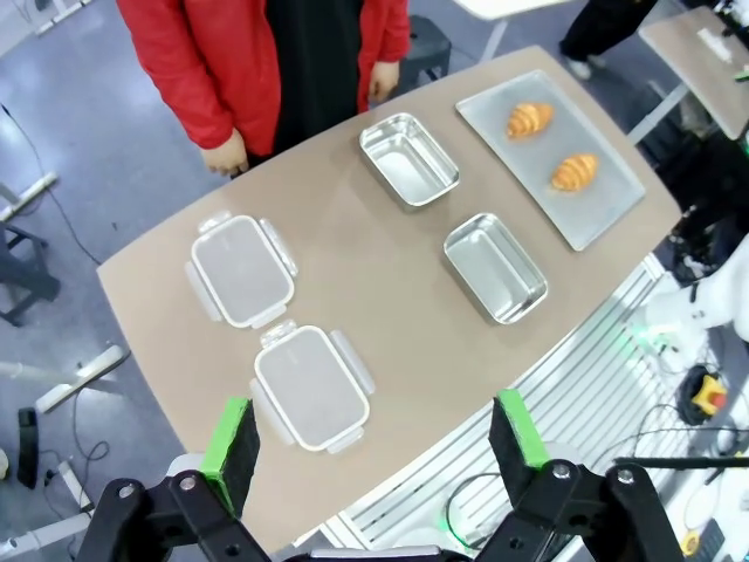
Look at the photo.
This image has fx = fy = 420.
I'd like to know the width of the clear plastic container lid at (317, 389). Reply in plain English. It measures about 15.9 cm.
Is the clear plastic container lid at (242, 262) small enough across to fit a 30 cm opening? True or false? true
